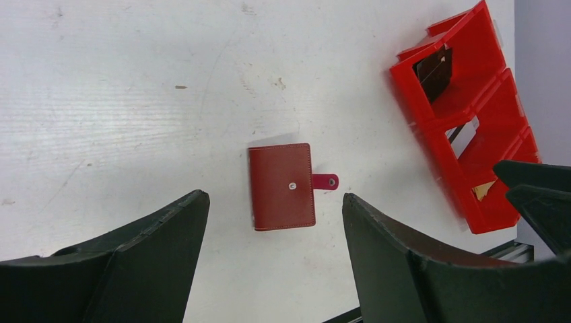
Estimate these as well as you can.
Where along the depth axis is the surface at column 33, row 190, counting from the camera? 27.3 centimeters
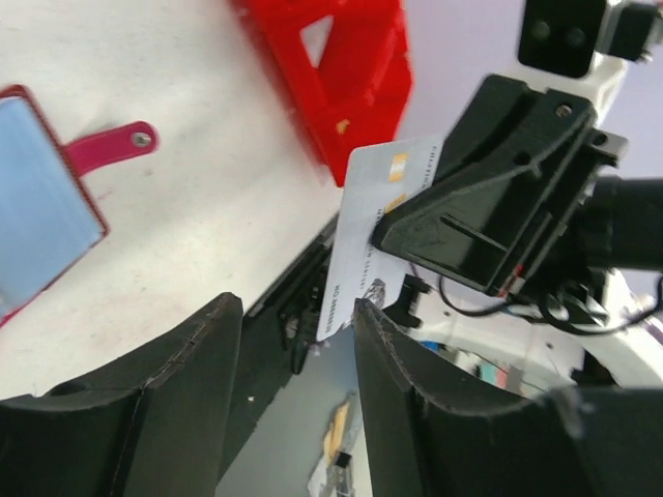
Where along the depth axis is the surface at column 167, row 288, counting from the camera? 36.6 centimeters
